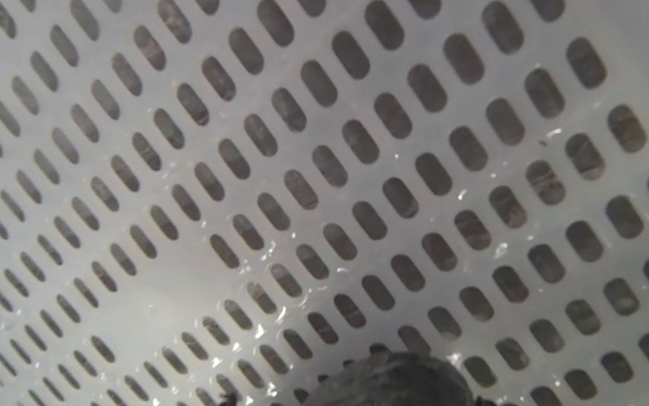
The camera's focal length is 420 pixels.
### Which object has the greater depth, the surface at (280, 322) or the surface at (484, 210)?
the surface at (280, 322)

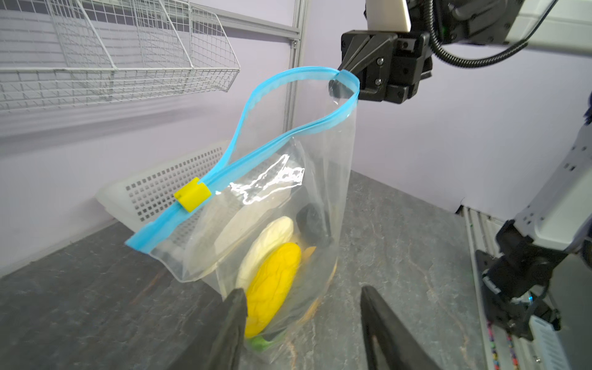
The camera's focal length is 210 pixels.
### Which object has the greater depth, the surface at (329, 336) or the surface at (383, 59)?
the surface at (329, 336)

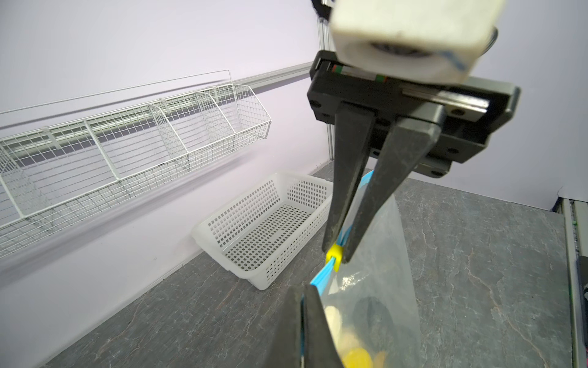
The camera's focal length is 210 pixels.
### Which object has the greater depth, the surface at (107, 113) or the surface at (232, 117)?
the surface at (232, 117)

